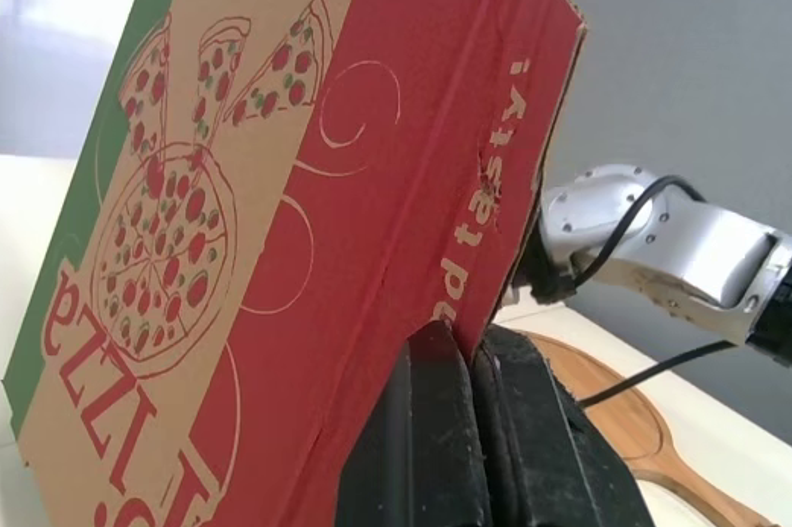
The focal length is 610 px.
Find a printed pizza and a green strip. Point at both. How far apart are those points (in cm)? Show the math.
Printed pizza: pixel (166, 248), depth ≈ 19.4 cm
Green strip: pixel (108, 129), depth ≈ 24.2 cm
Difference across the image ≈ 6.5 cm
Depth difference = 24.2 − 19.4 = 4.8 cm
Straight-line distance = √(difference across the image² + depth difference²) = √(6.5² + 4.8²) = 8.1 cm
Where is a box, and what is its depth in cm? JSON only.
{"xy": [307, 176], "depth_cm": 14.7}
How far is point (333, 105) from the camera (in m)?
0.145
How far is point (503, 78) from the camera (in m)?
0.107
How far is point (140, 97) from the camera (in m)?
0.226
